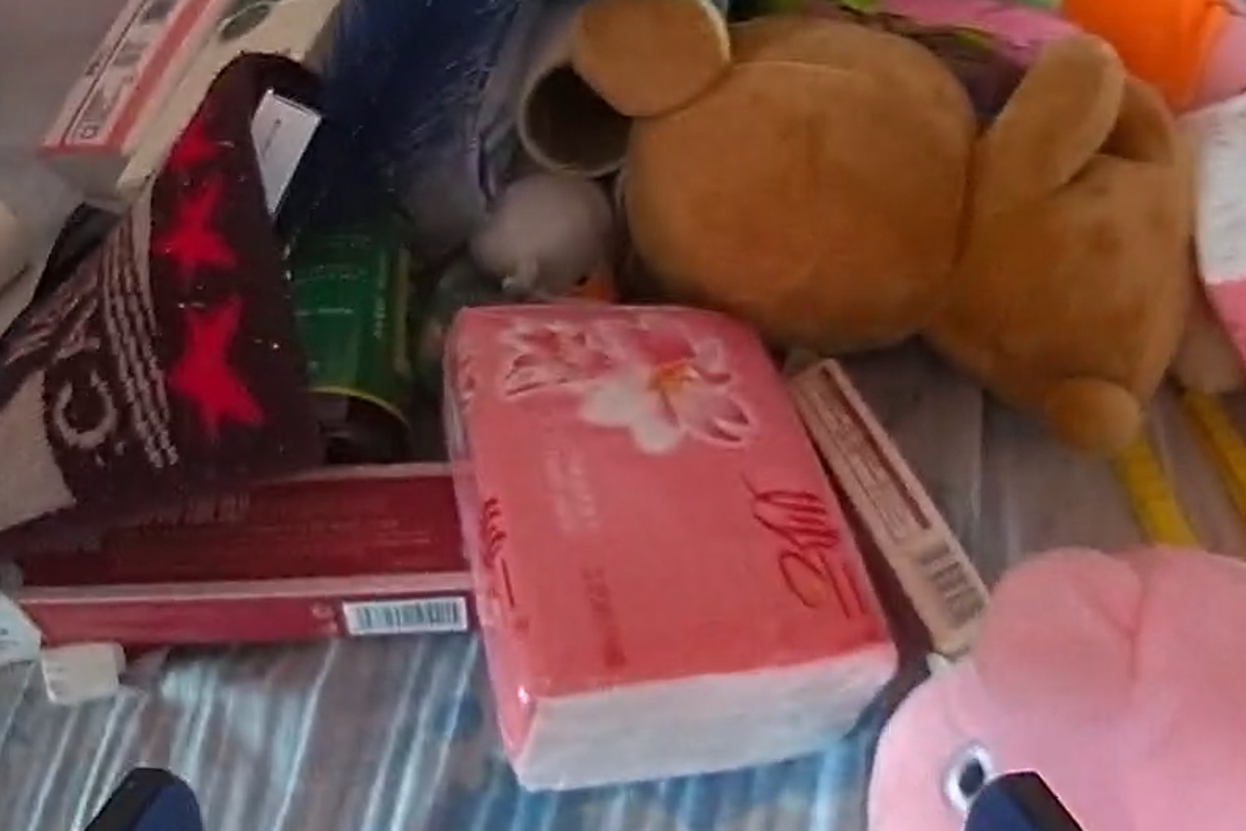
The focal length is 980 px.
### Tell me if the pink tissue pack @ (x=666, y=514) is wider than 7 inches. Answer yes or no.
no

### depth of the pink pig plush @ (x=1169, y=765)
about 142 millimeters

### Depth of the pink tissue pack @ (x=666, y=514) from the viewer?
about 214 millimeters

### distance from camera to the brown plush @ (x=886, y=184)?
about 233 millimeters

